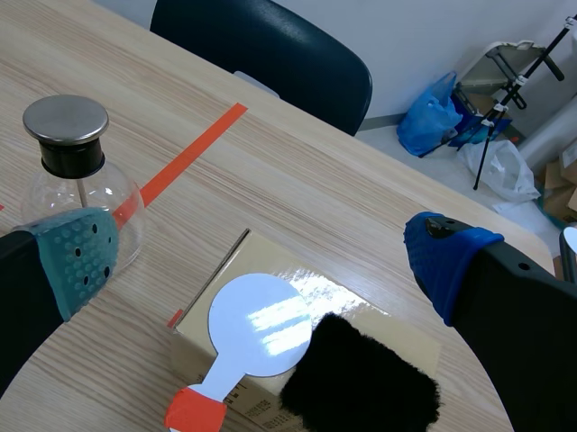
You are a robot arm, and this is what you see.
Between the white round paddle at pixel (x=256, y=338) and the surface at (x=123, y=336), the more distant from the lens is the surface at (x=123, y=336).
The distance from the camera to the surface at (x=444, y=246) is 9.4 cm.
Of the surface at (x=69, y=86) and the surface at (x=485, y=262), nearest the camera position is the surface at (x=485, y=262).
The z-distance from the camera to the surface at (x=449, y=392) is 35.7 cm.
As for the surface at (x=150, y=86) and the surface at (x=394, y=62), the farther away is the surface at (x=394, y=62).
